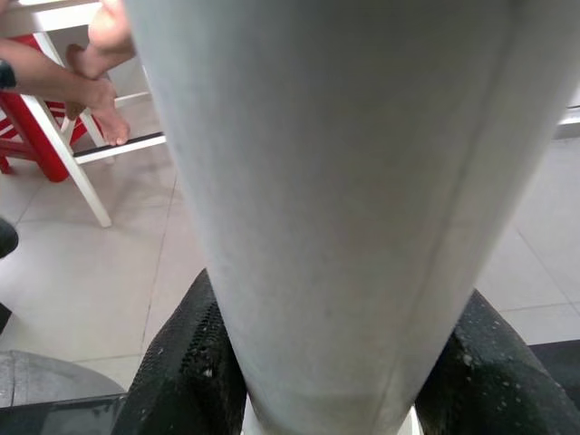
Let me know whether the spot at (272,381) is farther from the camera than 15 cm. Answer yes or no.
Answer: No
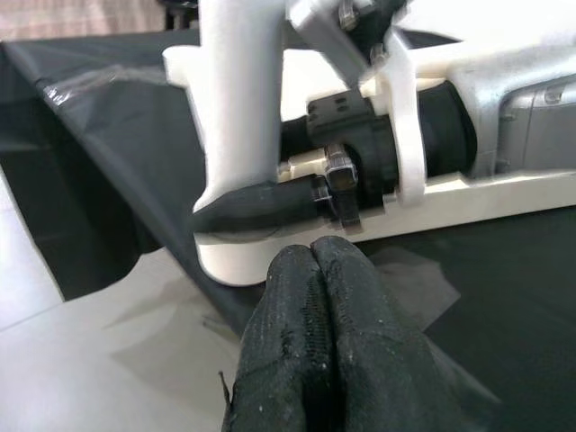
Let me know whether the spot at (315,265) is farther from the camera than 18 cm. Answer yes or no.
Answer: No
